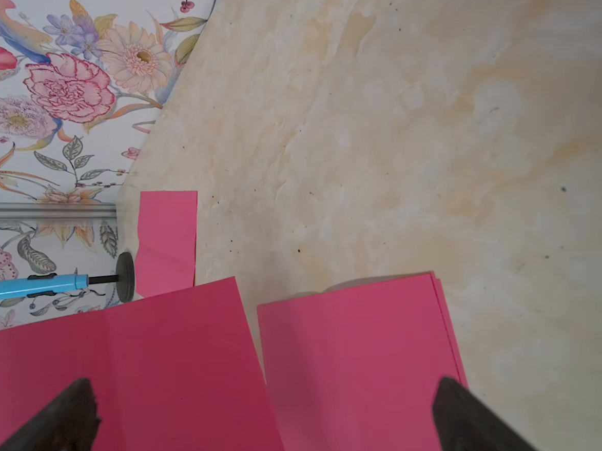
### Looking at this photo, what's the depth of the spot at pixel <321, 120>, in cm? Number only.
30.7

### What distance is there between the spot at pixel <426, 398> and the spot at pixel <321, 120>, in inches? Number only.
8.4

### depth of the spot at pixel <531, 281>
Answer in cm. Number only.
19.6

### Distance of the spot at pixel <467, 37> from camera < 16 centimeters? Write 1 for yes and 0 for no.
0

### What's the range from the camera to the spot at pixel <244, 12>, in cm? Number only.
40.1

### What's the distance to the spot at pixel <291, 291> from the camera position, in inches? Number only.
13.3

